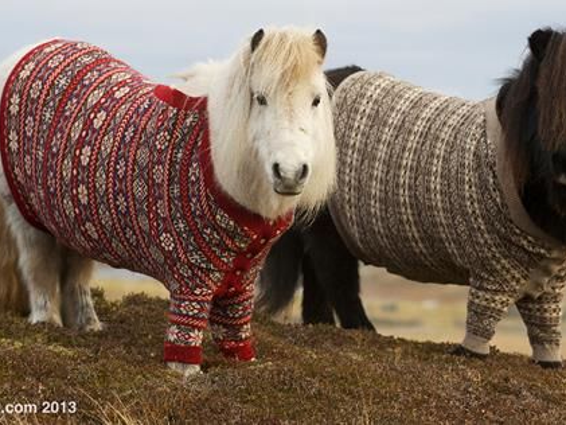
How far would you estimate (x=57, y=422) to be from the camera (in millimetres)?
6139

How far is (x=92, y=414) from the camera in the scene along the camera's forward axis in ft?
20.9

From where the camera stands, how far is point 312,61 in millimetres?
6351

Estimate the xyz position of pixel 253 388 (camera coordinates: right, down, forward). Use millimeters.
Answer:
(-164, 975, 6641)

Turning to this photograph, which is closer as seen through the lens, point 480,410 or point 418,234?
point 480,410

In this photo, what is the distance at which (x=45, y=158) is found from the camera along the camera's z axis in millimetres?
7792

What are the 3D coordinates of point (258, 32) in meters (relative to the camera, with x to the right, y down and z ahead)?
(-0.13, -0.96, 6.39)

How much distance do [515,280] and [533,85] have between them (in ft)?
4.36

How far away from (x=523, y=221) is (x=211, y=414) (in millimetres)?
2728

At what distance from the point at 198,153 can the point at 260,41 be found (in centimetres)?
79

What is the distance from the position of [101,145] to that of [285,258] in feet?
10.2

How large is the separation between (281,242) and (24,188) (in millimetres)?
2611

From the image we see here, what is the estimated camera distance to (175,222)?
6.84m

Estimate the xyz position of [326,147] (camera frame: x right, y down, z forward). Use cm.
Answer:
(23, -35, 646)

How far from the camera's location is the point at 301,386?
6.71 m

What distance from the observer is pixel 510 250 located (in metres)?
8.00

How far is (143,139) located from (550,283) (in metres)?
3.05

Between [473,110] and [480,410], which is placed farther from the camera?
[473,110]

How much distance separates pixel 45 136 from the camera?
784 cm

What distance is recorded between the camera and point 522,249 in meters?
7.97

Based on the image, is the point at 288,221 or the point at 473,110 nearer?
the point at 288,221
